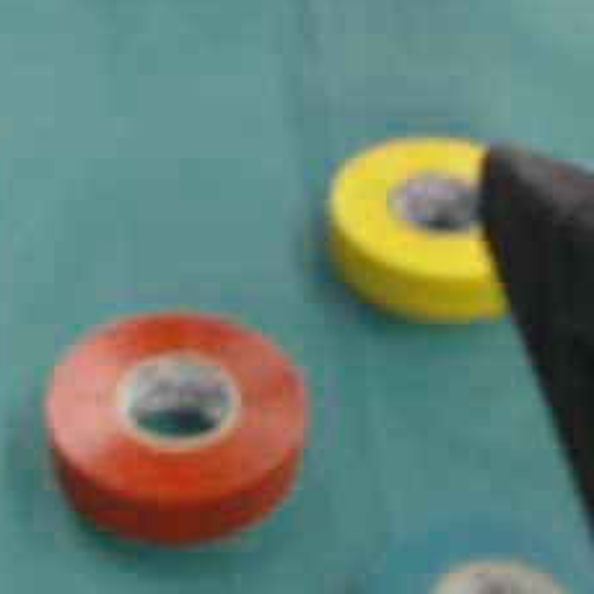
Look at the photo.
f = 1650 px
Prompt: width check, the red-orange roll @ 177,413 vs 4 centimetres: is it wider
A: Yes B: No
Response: A

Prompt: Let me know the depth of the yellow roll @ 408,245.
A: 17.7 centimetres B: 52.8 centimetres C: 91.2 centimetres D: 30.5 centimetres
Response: B

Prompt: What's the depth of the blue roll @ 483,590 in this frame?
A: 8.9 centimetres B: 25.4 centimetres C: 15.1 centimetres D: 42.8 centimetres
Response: D

